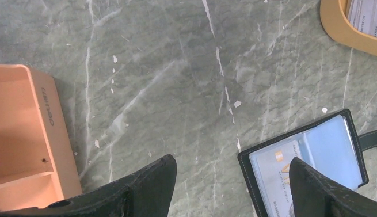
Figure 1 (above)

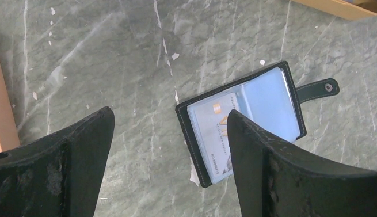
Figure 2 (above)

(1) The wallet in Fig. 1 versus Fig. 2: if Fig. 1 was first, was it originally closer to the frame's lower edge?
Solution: yes
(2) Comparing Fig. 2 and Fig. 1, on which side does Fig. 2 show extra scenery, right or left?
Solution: right
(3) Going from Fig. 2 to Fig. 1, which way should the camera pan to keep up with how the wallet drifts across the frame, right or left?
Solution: right
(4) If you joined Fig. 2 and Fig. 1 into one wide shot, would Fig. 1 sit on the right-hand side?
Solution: no
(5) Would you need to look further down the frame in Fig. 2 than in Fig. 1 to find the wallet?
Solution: no
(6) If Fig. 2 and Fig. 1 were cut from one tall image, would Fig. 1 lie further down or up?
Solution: up
